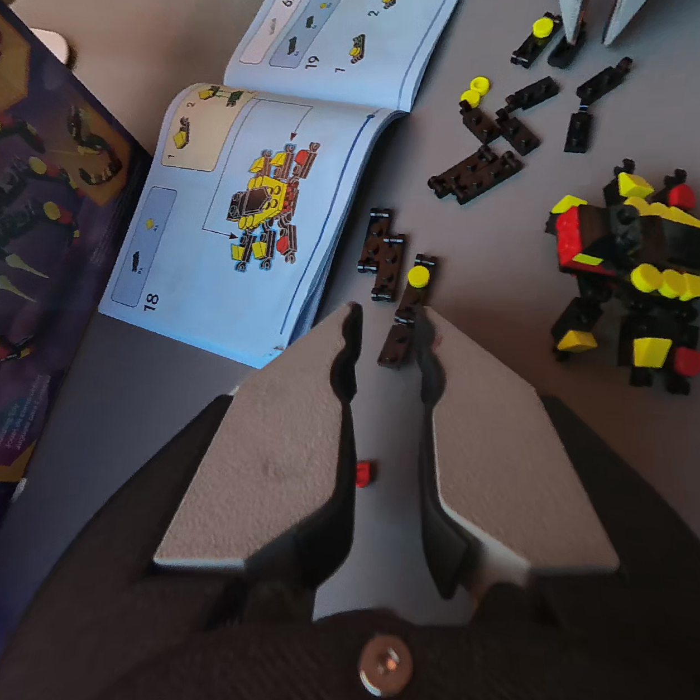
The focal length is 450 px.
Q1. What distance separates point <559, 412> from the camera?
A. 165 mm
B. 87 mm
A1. B.

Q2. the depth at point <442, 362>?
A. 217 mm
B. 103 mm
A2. B.

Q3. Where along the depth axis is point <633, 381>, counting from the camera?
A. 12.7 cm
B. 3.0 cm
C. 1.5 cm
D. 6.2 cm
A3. A.

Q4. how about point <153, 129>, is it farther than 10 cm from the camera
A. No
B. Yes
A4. B.

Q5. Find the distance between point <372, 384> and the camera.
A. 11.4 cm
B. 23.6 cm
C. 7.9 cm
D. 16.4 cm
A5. D.

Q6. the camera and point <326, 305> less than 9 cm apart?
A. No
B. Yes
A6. A.

